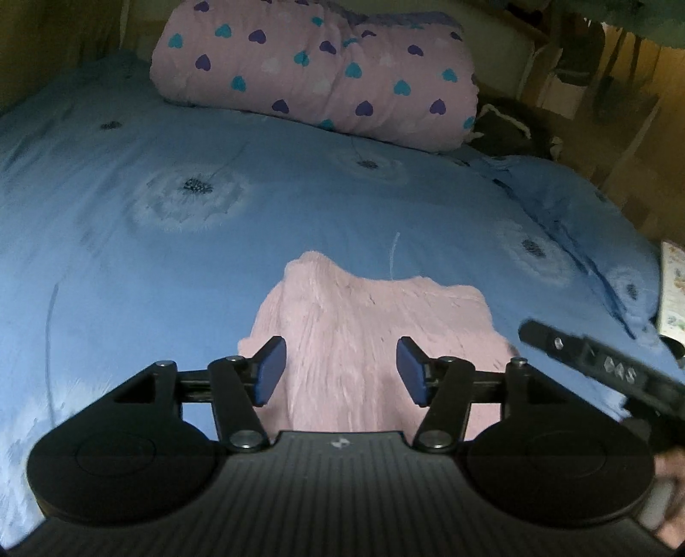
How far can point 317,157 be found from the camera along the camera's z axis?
1.954ft

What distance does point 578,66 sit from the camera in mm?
853

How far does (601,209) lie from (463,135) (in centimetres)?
43.6

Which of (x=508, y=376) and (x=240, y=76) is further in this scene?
(x=240, y=76)

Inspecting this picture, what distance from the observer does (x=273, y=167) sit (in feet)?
1.698

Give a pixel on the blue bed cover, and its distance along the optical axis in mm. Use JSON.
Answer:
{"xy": [171, 257], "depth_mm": 302}

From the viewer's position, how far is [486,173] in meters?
0.827

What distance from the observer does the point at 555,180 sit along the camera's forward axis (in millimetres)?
721

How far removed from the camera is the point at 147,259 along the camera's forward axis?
28.9 centimetres

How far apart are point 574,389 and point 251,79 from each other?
0.837 metres

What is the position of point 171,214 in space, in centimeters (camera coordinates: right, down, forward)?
(-21.4, -6.8, 35.4)

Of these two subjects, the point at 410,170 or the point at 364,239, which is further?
the point at 410,170

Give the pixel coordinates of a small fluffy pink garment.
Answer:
[364,326]

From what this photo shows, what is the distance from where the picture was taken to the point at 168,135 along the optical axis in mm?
537

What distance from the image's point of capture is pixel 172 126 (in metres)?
0.579

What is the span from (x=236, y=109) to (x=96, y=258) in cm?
59.3

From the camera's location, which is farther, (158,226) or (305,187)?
(305,187)

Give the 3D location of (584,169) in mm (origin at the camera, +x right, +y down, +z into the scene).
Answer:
(895, -370, 896)

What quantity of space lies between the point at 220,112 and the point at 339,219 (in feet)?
1.676
